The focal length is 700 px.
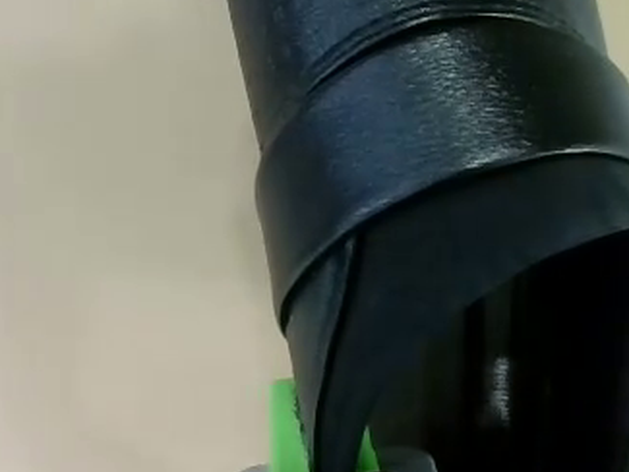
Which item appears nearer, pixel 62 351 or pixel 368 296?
pixel 368 296

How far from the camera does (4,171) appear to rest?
0.38 metres

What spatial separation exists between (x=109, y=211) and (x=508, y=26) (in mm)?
325

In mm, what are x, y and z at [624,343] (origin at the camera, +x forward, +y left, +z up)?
(116, -55, -19)

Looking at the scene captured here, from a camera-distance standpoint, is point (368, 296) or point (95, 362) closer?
point (368, 296)

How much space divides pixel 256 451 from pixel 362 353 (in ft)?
1.28

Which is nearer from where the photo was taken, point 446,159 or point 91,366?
point 446,159

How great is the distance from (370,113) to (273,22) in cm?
2.7

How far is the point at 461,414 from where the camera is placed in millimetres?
146

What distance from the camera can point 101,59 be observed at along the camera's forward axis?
0.35 meters

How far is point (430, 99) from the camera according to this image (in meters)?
0.09

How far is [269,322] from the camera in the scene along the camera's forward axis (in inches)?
16.42

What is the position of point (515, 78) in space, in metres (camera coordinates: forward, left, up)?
(0.093, -0.028, 0.022)

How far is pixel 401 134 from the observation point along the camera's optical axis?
93 mm

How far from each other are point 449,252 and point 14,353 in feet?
1.33

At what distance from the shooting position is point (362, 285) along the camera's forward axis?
0.301 feet

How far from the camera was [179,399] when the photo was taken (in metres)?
0.44

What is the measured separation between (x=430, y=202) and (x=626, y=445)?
7.0cm

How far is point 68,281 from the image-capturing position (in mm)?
404

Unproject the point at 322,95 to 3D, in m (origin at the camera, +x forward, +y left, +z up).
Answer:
(0.101, -0.001, 0.021)
